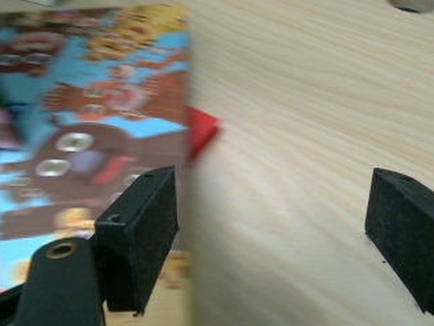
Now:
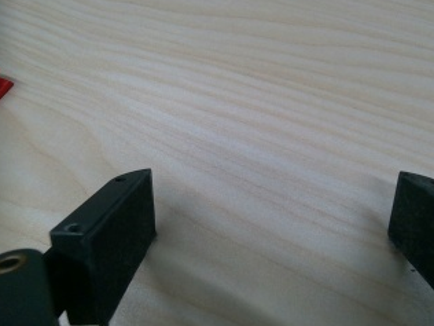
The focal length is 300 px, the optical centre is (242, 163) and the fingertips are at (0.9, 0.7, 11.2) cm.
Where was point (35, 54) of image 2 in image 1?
[235, 112]
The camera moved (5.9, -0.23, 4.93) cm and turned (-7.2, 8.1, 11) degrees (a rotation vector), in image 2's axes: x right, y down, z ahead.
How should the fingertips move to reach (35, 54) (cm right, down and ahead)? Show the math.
Match in image 1: (235, 112)
Lens distortion: small
Corrected for the turn = (235, 112) rotated by (7.2, -8.1, -11) degrees = (178, 78)
Disparity in x = 178 - 35 = 143 px
Pixels from centre = 178 - 242 = -64 px
Depth = (focal length * move right - pixels from centre * move ahead) / disparity = (300 * 5.9 - (-64) * 4.93) / 143 = (1770 - (-315.52)) / 143 = 2085.52 / 143 = 14.6 cm
Right of the camera ~ -10.2 cm
Down from the camera ~ -5.4 cm
Offset = (right, down, depth) - fingertips = (-10.2, -5.4, 14.6) - (0.9, 0.7, 11.2) = (-11.1, -6.1, 3.4) cm
Between the fingers? no
